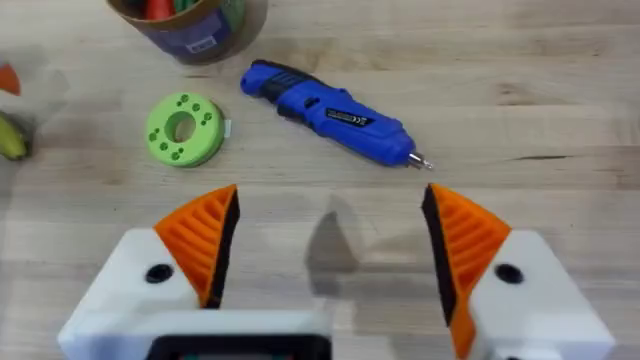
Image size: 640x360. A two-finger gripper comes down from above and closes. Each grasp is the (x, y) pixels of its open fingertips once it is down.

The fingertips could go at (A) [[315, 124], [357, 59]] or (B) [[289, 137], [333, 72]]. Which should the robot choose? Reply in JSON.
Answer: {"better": "B", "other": "finger_hits_object"}

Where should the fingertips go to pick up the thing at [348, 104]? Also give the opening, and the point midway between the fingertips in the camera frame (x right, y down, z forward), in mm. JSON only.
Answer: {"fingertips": [[314, 146], [352, 85]], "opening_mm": 78, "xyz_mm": [10, -63, 389]}

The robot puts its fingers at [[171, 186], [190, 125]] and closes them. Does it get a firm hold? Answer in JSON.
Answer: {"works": true}

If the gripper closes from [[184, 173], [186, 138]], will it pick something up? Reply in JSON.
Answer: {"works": true}

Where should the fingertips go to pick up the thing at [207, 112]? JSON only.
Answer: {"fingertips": [[186, 133], [227, 101]]}

